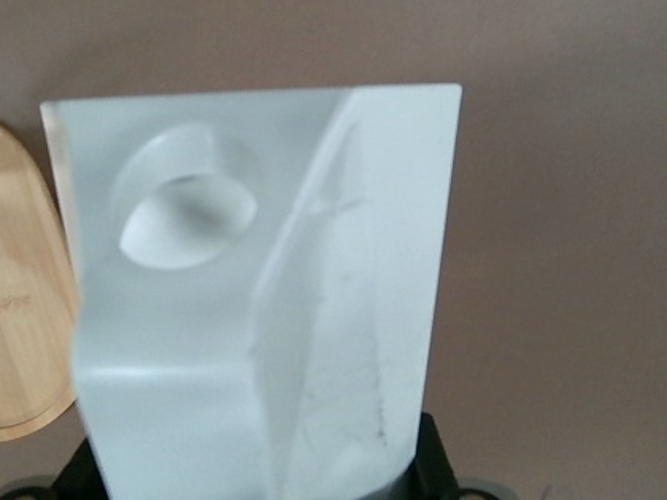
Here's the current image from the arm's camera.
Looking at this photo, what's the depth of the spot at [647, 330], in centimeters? about 46.8 cm
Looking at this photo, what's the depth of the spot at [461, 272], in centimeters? about 43.4 cm
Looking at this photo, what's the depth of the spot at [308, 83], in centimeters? about 39.1 cm
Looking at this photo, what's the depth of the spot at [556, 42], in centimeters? about 41.1 cm
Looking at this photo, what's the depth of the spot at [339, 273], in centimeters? about 13.8 cm
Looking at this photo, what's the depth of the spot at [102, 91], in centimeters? about 37.1 cm
